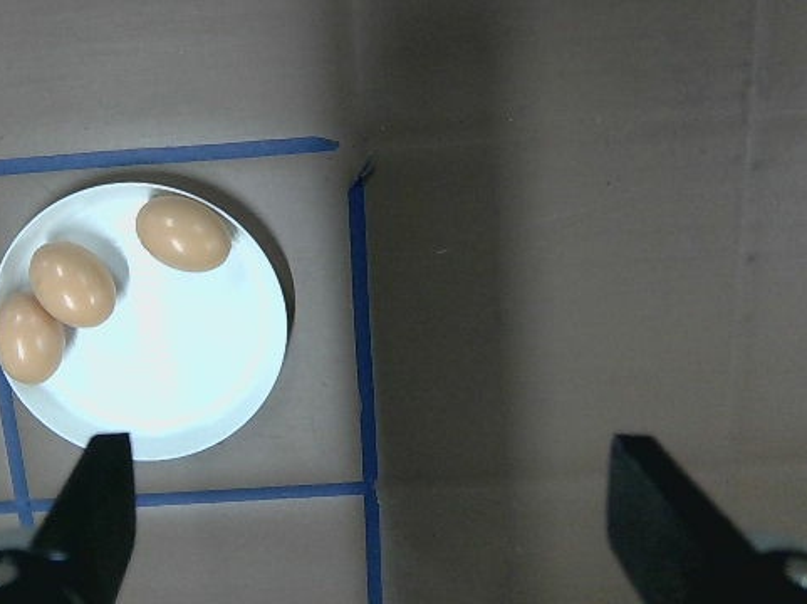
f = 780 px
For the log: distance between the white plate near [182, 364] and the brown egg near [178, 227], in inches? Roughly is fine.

4 inches

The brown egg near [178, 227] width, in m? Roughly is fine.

0.06 meters

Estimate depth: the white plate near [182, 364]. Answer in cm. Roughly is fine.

50 centimeters

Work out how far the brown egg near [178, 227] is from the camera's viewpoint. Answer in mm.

451 millimeters

